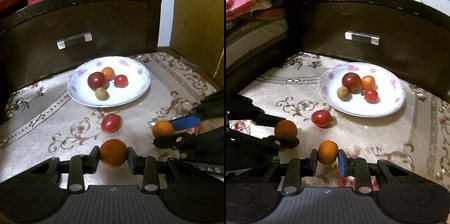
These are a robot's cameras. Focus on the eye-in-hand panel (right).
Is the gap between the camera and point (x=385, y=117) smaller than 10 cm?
no
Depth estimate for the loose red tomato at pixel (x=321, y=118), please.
20.5 cm
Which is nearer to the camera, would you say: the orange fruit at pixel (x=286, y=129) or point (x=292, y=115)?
the orange fruit at pixel (x=286, y=129)
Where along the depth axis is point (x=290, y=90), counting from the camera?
28.7 cm
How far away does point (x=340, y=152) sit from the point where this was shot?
11.9 cm
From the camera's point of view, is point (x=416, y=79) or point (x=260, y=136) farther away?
point (x=416, y=79)
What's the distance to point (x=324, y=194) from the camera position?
5.1 cm
